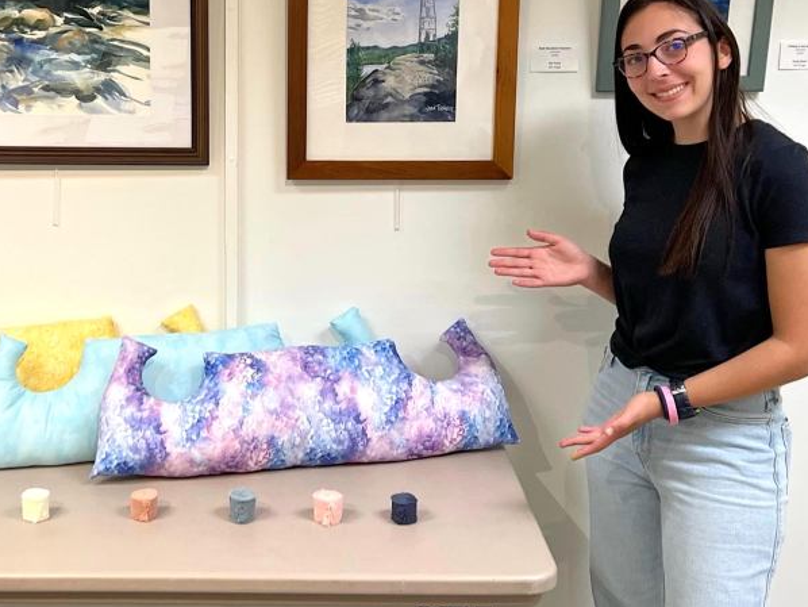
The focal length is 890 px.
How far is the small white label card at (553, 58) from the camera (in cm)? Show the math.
Endpoints: (529, 59), (578, 59)
Real size ≈ 10.0 cm
Size in pixels = 578 - 529 = 49 px
Distance from the camera = focal length × real size / size in pixels = 890 × 10.0 / 49 = 181.6 cm
